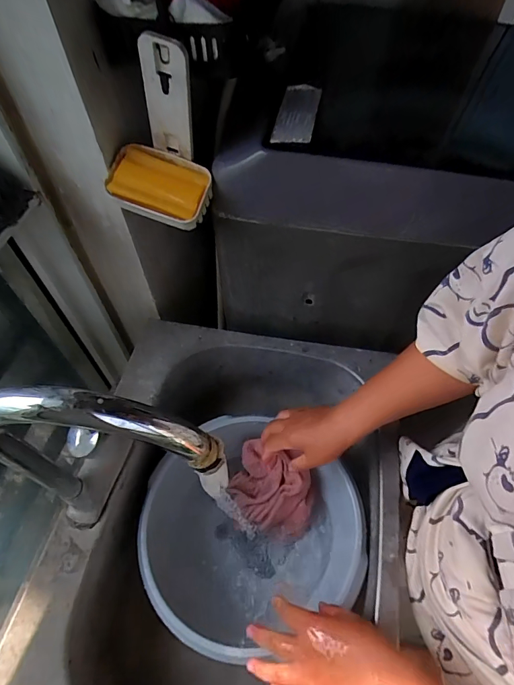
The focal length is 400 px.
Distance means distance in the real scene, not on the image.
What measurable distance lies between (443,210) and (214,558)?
55.9 centimetres

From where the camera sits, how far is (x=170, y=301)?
702 mm

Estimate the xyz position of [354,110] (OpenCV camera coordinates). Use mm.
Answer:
(200, -475, 811)

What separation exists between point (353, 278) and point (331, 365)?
13.8cm

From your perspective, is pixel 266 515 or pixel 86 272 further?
pixel 86 272

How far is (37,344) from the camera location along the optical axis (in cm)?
81.9

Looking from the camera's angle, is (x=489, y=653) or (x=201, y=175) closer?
(x=489, y=653)

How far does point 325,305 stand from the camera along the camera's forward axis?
0.631m

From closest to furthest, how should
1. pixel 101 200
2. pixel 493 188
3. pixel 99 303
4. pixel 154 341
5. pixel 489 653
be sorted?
pixel 489 653
pixel 493 188
pixel 101 200
pixel 154 341
pixel 99 303

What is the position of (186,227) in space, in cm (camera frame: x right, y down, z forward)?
(-8.8, -14.4, 49.4)

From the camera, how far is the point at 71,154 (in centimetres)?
48.4

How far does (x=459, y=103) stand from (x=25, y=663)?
1.228 meters

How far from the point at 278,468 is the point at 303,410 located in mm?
118

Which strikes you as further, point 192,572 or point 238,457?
point 238,457

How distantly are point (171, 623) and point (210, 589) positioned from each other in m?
0.094

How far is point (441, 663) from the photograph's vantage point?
0.404 metres

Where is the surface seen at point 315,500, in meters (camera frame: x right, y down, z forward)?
(0.089, 0.242, 0.605)

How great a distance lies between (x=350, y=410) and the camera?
0.466 m

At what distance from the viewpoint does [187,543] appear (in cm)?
58.4

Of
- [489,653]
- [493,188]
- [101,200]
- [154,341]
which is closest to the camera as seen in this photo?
[489,653]

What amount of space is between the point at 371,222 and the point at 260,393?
1.217 feet

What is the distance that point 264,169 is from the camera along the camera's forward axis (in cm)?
46.3

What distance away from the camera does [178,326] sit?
656 mm
